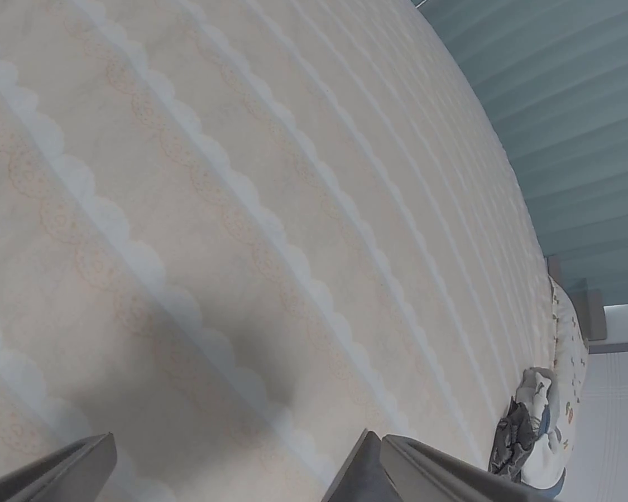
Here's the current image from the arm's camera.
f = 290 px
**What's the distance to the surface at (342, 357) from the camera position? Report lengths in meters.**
0.196

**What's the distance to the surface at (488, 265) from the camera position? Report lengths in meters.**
0.471

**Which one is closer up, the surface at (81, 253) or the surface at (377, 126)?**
surface at (81, 253)

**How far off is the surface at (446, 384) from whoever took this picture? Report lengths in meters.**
0.294

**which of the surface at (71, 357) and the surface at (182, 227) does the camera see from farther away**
surface at (182, 227)

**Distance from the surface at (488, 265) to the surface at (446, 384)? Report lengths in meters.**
0.260

